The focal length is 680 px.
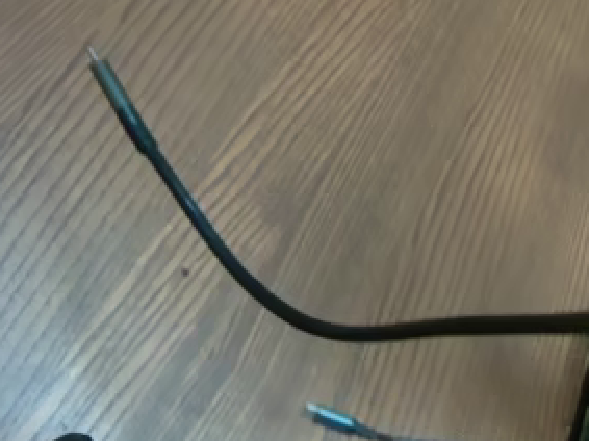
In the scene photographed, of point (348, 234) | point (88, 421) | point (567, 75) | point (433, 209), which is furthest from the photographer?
point (567, 75)

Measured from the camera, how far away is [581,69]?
2.367 feet

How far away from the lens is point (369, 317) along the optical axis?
0.516 m

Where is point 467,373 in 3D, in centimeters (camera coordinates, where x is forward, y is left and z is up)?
(52.8, -13.9, -12.3)

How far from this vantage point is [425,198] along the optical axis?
0.576m

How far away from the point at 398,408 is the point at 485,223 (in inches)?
7.55

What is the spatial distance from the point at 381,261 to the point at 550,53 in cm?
34.6

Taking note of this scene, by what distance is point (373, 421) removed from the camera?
48.7 cm

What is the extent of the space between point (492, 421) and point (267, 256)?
0.728ft

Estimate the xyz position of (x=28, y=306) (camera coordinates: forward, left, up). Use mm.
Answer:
(437, 158, -53)

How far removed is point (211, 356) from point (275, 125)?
19.1 cm

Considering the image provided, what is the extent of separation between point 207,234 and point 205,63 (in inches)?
5.59

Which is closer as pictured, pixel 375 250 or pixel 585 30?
pixel 375 250

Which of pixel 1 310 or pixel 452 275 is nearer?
pixel 1 310

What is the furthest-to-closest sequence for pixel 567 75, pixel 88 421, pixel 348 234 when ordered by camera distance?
pixel 567 75, pixel 348 234, pixel 88 421

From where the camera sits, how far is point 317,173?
545 millimetres

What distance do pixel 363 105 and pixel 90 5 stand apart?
0.735ft

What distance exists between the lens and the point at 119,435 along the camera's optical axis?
16.81 inches

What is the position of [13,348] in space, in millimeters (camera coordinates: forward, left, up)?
(426, 163, -76)

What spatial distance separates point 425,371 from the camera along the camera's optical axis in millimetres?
516

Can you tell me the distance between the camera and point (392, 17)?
63.8cm

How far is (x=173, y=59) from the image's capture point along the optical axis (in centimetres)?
53.7

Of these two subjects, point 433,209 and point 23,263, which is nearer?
point 23,263
